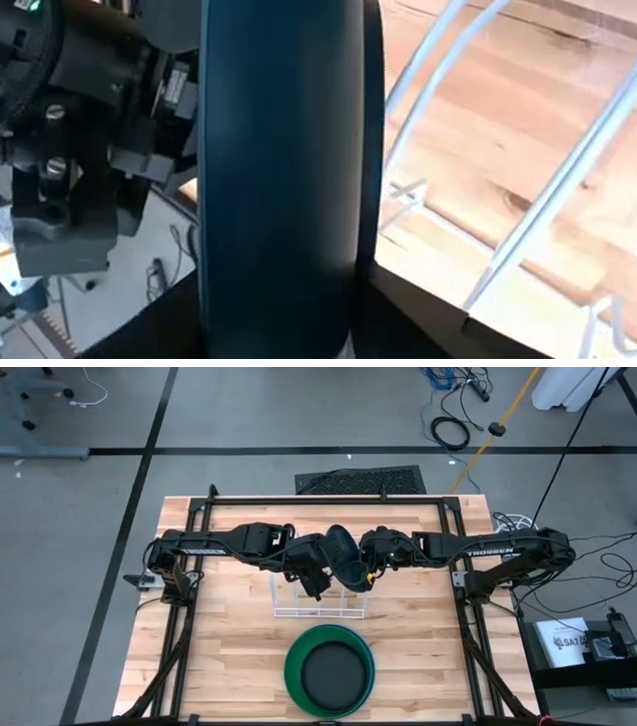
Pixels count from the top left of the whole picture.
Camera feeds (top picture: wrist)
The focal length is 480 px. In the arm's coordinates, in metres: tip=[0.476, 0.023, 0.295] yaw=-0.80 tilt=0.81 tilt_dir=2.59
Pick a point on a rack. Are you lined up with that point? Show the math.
Rack: pixel (542, 146)
Spot straight below the gripper: (618, 52)
Gap right in the image ≈ -0.024 m
Gap up in the image ≈ -0.070 m
Image right, in the arm's axes = (cos(yaw), sin(yaw)) = (cos(-0.80), sin(-0.80)) = (0.697, -0.717)
Image up, in the arm's axes = (-sin(yaw), cos(yaw)) = (0.717, 0.697)
Move = gap right × image right + gap up × image up = -0.024 × (0.697, -0.717) + (-0.070) × (0.717, 0.697) = (-0.067, -0.032) m
Target = tip + move = (0.476, 0.023) + (-0.067, -0.032) = (0.409, -0.009) m
Distance to move = √((-0.067)² + (-0.032)²) = 0.074 m
Lined up (within 0.02 m)? 0.074 ≥ 0.02, so no
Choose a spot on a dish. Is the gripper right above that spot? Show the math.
Dish: pixel (278, 146)
Spot straight below the gripper: (618, 52)
Gap right in the image ≈ 0.009 m (measured parallel to the ground, though from here the point appears left of the landing spot)
Gap up in the image ≈ 0.042 m (measured parallel to the ground, though from here the point appears below the landing spot)
Image right, in the arm's axes = (cos(yaw), sin(yaw)) = (cos(-0.80), sin(-0.80)) = (0.697, -0.717)
Image up, in the arm's axes = (-sin(yaw), cos(yaw)) = (0.717, 0.697)
Move = gap right × image right + gap up × image up = 0.009 × (0.697, -0.717) + 0.042 × (0.717, 0.697) = (0.036, 0.023) m
Target = tip + move = (0.476, 0.023) + (0.036, 0.023) = (0.512, 0.046) m
Distance to move = √(0.036² + 0.023²) = 0.043 m
Lined up (within 0.02 m)? 0.043 ≥ 0.02, so no
